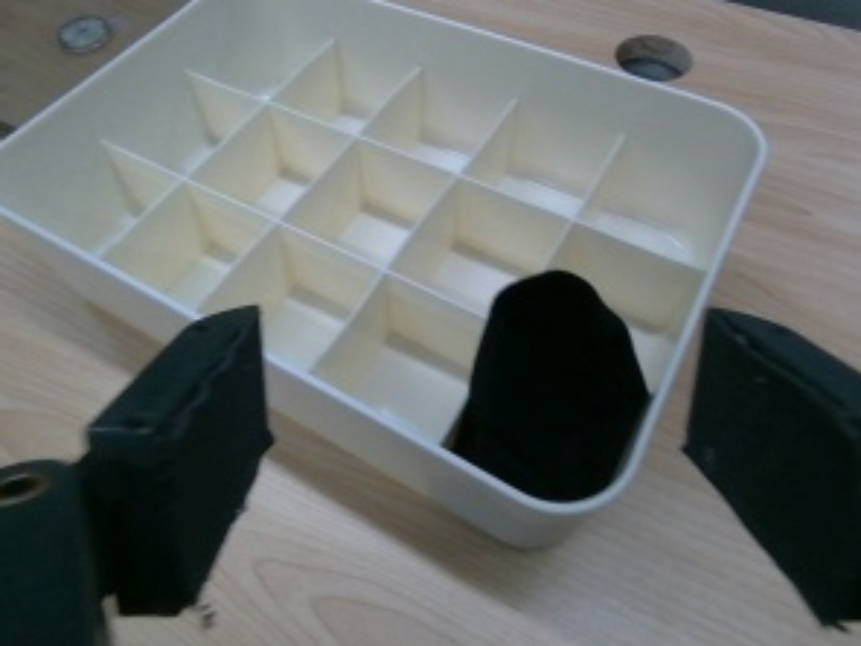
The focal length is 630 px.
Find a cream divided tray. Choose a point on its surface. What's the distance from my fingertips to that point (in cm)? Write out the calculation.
Where the fingertips would meet: at (473, 342), depth ≈ 11.2 cm
Cream divided tray: at (298, 210), depth ≈ 29.5 cm
Ahead = object depth - fingertip depth = 29.5 - 11.2 = 18.3 cm
Right of the fingertips ≈ -6.7 cm
Down from the fingertips ≈ -5.0 cm
Distance = √(ahead² + right² + down²) = √(18.3² + (-6.7)² + (-5.0)²) = 20.1 cm
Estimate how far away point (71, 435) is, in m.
0.280
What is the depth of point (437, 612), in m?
0.234
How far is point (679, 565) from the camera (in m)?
0.239
